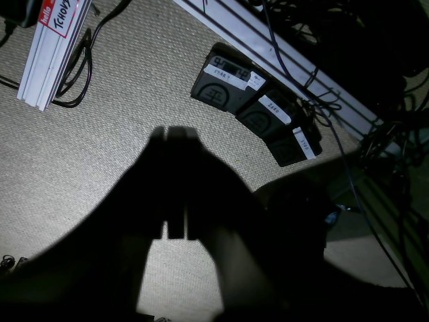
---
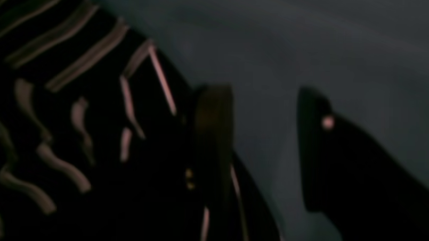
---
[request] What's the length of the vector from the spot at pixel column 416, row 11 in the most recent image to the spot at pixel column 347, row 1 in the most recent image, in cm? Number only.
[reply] 5.4
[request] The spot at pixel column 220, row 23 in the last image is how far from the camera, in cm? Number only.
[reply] 21.7
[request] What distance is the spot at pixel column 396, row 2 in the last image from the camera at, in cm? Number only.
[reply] 20.5
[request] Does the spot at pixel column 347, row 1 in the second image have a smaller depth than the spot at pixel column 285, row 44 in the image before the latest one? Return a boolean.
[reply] true
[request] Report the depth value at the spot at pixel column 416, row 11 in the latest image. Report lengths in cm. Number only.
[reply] 20.2
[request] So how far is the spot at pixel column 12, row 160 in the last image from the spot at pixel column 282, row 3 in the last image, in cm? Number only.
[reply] 21.1
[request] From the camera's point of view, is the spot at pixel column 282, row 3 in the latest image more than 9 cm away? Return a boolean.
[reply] true
